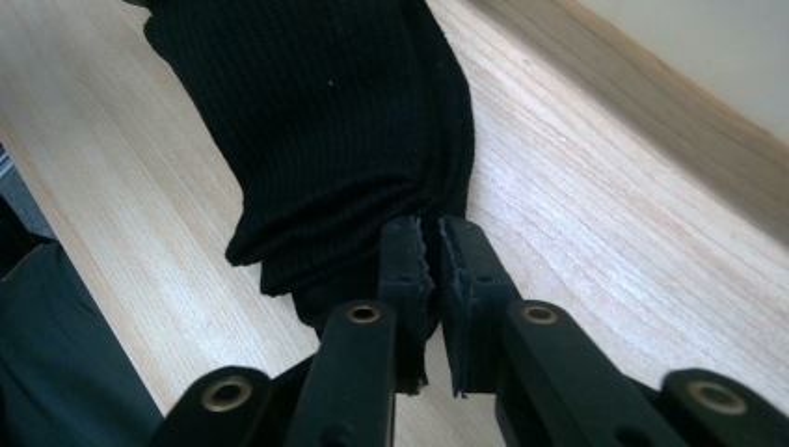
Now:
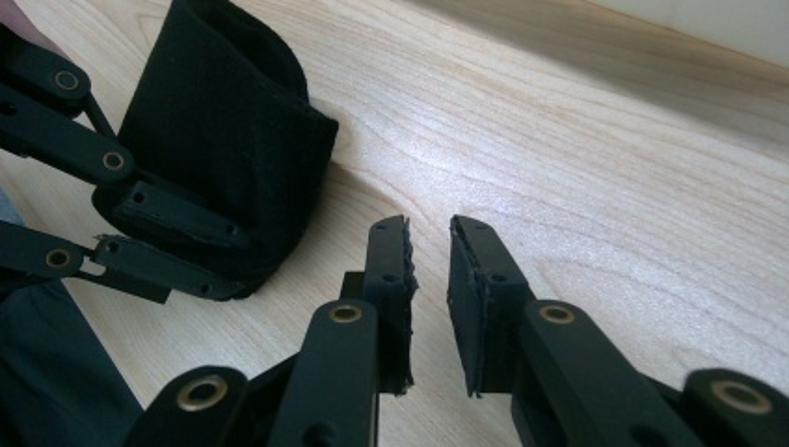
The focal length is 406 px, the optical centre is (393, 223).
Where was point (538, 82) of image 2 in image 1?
[779, 280]
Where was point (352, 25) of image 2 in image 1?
[537, 124]
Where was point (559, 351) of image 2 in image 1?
on the gripper
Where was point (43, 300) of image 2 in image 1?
[62, 312]
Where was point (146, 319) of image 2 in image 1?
hidden
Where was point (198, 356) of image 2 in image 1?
out of view
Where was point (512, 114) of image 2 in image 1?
[741, 310]
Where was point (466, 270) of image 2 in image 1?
on the gripper
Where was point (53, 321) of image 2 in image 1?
[73, 337]
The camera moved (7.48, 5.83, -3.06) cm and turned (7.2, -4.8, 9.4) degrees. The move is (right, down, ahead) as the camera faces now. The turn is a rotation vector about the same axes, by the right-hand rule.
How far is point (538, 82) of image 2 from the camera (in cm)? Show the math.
In image 1: (779, 280)
Lens distortion: small
Corrected for the turn = (779, 280) rotated by (-7.2, 4.8, -9.4) degrees = (866, 266)
Disparity in x = 866 - 538 = 328 px
Pixels from centre = 866 - 393 = 473 px
Depth = (focal length · move right - pixels from centre · move ahead) / disparity = (406 · 7.48 - 473 · (-3.06)) / 328 = (3036.88 - (-1447.38)) / 328 = 4484.26 / 328 = 13.7 cm
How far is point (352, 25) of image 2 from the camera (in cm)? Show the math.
In image 1: (537, 124)
Lens distortion: small
Corrected for the turn = (537, 124) rotated by (-7.2, 4.8, -9.4) degrees = (558, 149)
Disparity in x = 558 - 352 = 206 px
Pixels from centre = 558 - 393 = 165 px
Depth = (focal length · move right - pixels from centre · move ahead) / disparity = (406 · 7.48 - 165 · (-3.06)) / 206 = (3036.88 - (-504.9)) / 206 = 3541.78 / 206 = 17.2 cm
